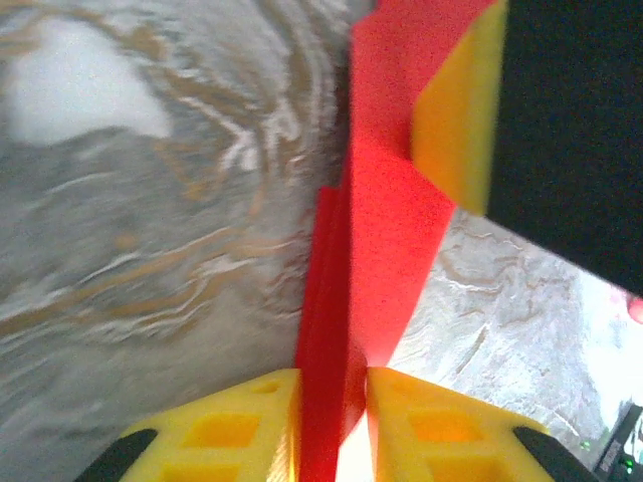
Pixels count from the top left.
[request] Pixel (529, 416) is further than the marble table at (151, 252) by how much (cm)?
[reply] 13.9
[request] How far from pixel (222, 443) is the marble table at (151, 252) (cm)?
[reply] 3.7
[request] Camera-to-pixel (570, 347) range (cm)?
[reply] 23.9
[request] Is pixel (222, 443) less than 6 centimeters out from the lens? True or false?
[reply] false
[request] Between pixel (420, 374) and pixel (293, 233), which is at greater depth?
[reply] pixel (420, 374)
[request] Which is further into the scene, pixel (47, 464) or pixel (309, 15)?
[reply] pixel (309, 15)
